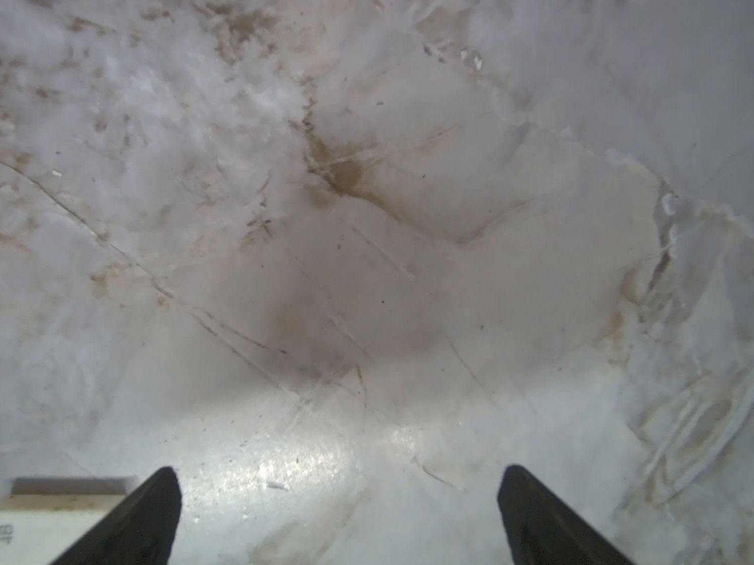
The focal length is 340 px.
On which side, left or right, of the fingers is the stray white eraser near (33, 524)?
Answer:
left
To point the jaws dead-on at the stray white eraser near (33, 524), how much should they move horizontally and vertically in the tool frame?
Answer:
11.2 centimeters to the left / 3.4 centimeters down
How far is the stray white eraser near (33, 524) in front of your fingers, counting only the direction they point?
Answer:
0.9 centimeters
